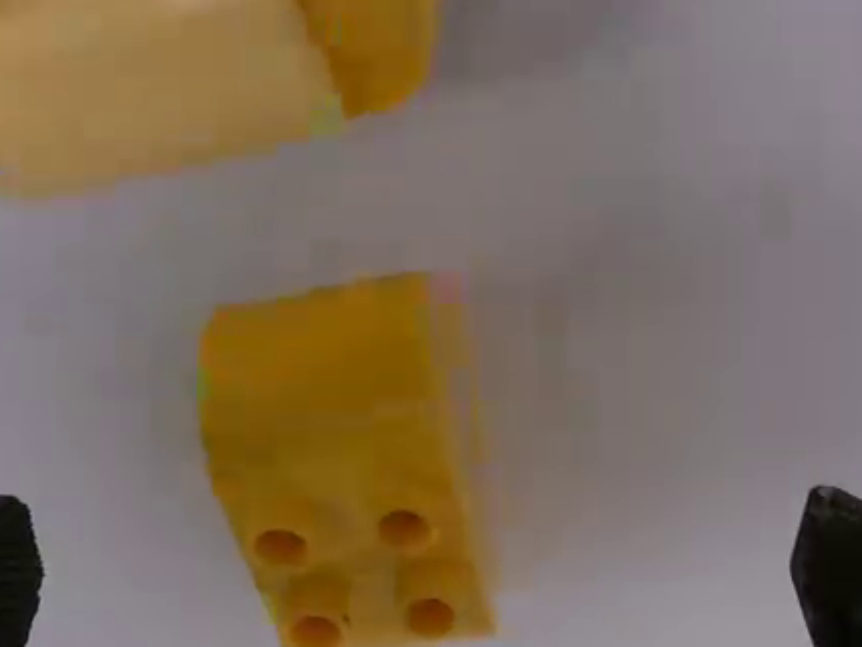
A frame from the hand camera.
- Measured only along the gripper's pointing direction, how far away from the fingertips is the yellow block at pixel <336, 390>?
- 1.0 centimetres
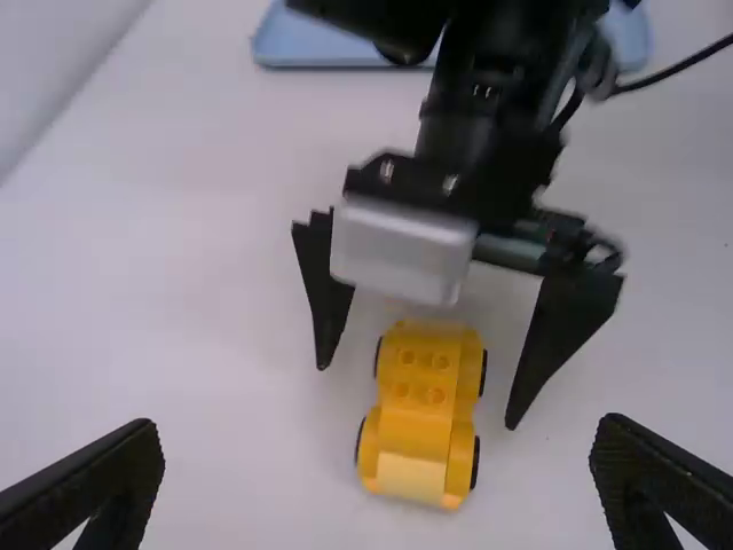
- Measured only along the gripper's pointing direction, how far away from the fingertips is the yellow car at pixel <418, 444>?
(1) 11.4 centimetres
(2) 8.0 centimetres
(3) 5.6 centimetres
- 2
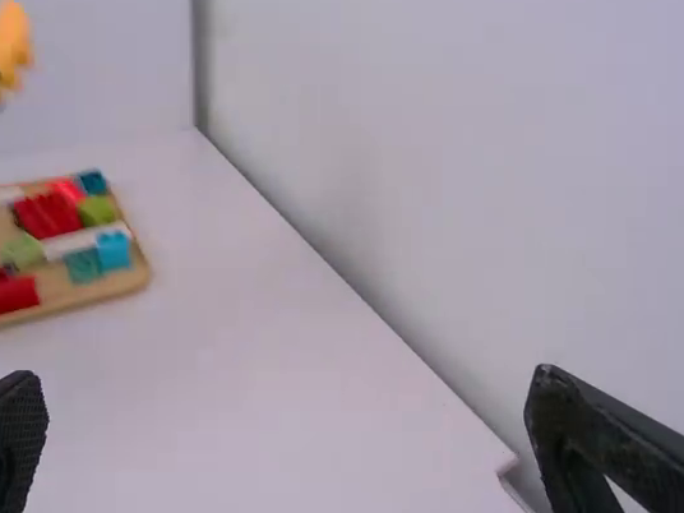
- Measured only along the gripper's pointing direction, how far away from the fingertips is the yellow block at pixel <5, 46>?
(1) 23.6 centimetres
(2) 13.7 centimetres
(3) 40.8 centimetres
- 1
